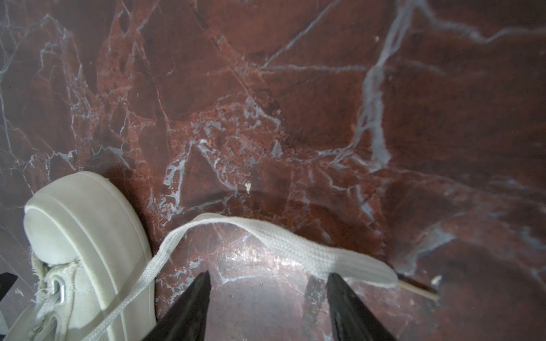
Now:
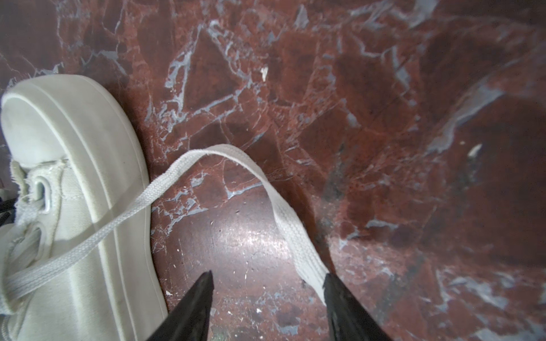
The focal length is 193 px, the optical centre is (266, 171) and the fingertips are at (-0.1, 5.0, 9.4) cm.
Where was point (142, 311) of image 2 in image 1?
out of view
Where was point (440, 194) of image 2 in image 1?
[410, 311]
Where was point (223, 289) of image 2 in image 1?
out of view
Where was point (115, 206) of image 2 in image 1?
[121, 290]
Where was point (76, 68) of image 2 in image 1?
[88, 156]
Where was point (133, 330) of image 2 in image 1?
out of view
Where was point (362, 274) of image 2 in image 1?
out of view
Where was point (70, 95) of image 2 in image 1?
[82, 201]
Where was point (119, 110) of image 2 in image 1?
[125, 202]
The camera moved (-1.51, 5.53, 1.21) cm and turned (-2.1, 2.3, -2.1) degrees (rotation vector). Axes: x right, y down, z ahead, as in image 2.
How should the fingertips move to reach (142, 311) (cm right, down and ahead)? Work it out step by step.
Same point in image 1: out of view, so can't triangulate
Estimated depth ~ 17.1 cm
Right of the camera ~ -11.0 cm
Down from the camera ~ 11.6 cm
From the fingertips = (right, down, depth) - fingertips = (-11.0, 11.6, 17.1) - (-0.1, 5.0, 9.4) = (-10.9, 6.6, 7.7) cm
If I closed now, would that point be between the fingertips? no
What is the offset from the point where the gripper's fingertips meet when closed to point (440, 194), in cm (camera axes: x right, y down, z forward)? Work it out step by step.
Same point in image 1: (410, 311)
Lens distortion: small
Without the rotation = (410, 311) rotated by (2.1, -2.3, 2.1) degrees = (390, 302)
Shift in y = 302 - 194 = 108 px
Pixels from centre = 302 - 171 = 131 px
Depth = (focal length * move down - pixels from centre * move ahead) / shift = (193 * 5.53 - 131 * 1.21) / 108 = (1067.29 - 158.51) / 108 = 908.78 / 108 = 8.4 cm
Right of the camera = (x - centre x) * depth / focal length = (440 - 266) * 8.4 / 193 = 7.6 cm
Down from the camera = (y - centre y) * depth / focal length = (194 - 171) * 8.4 / 193 = 1.0 cm
From the fingertips = (right, down, depth) - fingertips = (7.6, 1.0, 8.4) - (-0.1, 5.0, 9.4) = (7.7, -4.0, -1.0) cm
If I closed now, would that point be between the fingertips? no
